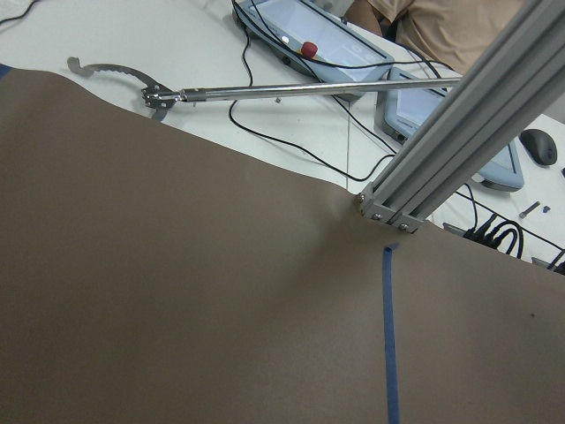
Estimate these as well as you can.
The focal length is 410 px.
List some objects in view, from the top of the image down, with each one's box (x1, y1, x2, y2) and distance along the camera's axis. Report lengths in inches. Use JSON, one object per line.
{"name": "silver aluminum extrusion post", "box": [361, 0, 565, 232], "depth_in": 11.7}
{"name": "black computer mouse", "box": [519, 129, 557, 165], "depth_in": 36.4}
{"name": "blue tape strip", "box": [382, 244, 400, 424], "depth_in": 13.4}

